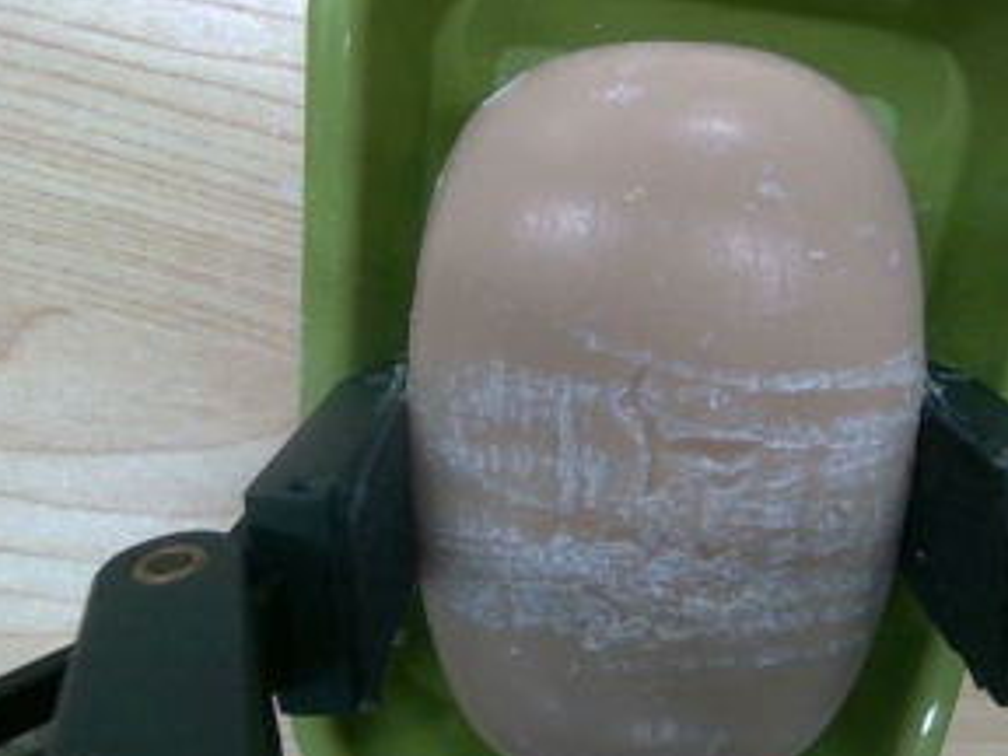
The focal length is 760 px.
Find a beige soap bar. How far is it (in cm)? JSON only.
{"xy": [666, 386], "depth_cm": 6.8}
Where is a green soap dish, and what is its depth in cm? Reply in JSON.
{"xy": [981, 54], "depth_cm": 10.3}
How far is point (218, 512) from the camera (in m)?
0.135
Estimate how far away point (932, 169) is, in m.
0.114
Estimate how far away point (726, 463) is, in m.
0.070
